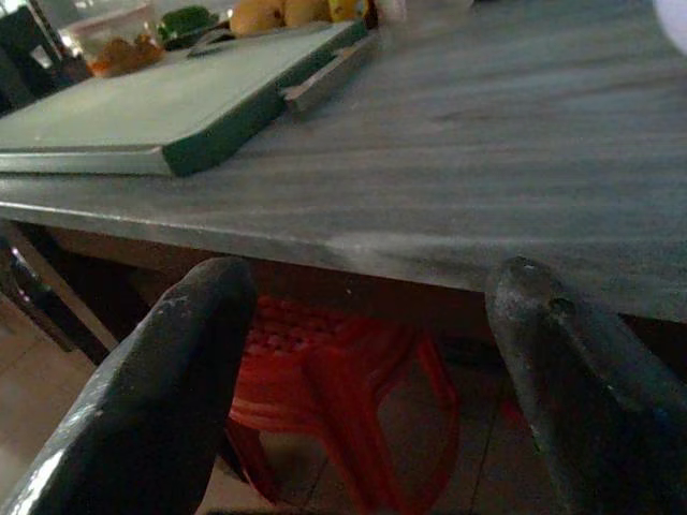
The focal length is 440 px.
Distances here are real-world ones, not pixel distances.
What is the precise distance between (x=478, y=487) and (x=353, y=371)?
0.437m

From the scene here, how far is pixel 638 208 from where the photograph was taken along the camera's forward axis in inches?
6.15

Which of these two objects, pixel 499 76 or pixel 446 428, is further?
pixel 446 428

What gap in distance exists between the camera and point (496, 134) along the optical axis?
23.6 centimetres

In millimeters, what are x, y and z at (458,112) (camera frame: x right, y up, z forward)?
(69, 90, 270)

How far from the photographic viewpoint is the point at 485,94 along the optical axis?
0.282 meters

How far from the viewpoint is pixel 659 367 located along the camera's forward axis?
0.064 meters

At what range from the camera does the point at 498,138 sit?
23.0cm

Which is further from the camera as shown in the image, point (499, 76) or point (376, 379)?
point (376, 379)

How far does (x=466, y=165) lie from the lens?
0.707 ft

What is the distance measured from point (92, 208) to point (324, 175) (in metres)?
0.162

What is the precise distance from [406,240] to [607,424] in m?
0.120

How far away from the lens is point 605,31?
32.7cm

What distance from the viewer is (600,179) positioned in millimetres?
177

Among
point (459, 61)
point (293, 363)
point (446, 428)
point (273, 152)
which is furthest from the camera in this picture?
point (446, 428)

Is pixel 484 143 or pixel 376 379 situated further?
pixel 376 379

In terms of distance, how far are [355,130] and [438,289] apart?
0.470 feet

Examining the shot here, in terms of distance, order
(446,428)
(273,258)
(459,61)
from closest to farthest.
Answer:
(273,258) < (459,61) < (446,428)

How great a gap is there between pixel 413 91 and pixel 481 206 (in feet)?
0.549

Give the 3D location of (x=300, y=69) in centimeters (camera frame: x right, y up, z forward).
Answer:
(-4.3, 16.9, 39.0)

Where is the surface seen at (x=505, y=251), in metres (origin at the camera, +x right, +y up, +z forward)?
(0.057, 0.002, 0.157)

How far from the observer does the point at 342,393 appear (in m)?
0.514
